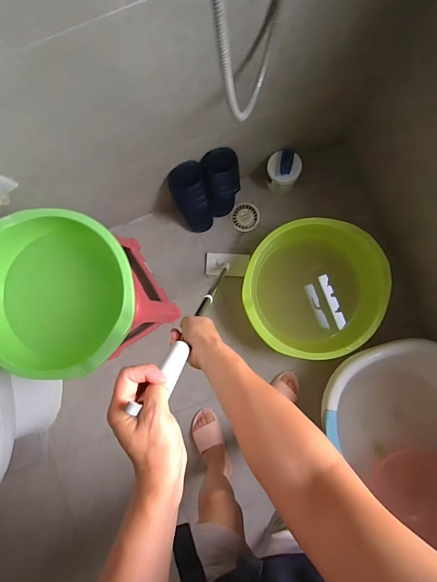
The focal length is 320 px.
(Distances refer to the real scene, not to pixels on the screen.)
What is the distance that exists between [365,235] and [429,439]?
0.74 m

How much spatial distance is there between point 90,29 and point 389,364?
1.18m

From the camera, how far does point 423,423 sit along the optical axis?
1.08 metres

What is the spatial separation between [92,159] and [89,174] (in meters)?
0.06

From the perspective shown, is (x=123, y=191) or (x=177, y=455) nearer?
(x=177, y=455)

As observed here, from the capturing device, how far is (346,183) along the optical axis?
128.7cm

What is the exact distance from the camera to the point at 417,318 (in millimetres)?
1157

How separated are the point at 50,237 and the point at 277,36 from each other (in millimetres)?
677

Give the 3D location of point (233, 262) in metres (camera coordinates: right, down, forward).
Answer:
(0.054, -0.105, 1.154)

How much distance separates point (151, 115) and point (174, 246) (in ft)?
1.88

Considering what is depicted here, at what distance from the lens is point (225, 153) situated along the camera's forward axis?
974 millimetres

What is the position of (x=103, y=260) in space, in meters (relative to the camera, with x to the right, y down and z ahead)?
(-0.329, -0.088, 0.909)

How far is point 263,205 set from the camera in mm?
1207

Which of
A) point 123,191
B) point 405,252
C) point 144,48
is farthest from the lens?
point 405,252

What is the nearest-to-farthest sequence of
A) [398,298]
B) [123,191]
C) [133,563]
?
[133,563] → [123,191] → [398,298]

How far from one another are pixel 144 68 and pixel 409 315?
116.7 cm

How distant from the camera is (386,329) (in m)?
1.34

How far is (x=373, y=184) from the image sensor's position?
115.0 centimetres

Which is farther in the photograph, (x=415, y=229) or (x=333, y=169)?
(x=333, y=169)

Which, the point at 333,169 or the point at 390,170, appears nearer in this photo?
the point at 390,170

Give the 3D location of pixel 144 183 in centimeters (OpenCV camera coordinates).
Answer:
(-22.8, -33.4, 97.9)

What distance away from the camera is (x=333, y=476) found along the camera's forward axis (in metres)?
0.26

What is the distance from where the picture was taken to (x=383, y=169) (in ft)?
3.56
